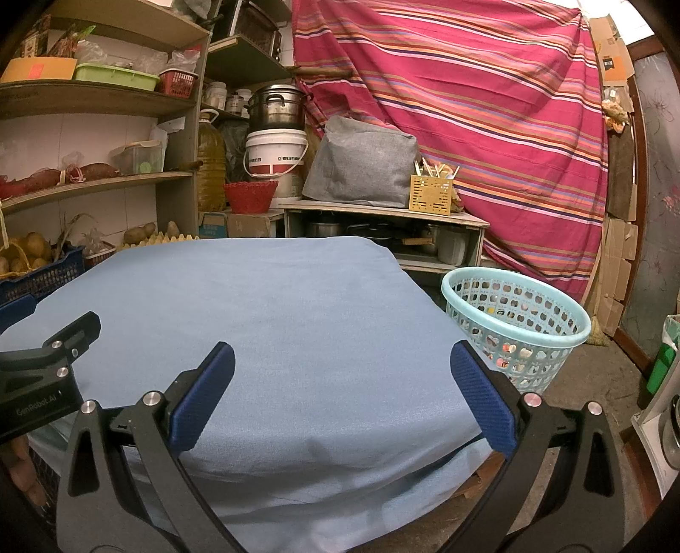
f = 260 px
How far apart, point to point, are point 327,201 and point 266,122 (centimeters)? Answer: about 47.3 centimeters
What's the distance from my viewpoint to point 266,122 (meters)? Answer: about 1.020 meters
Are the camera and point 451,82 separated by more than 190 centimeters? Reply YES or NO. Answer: NO
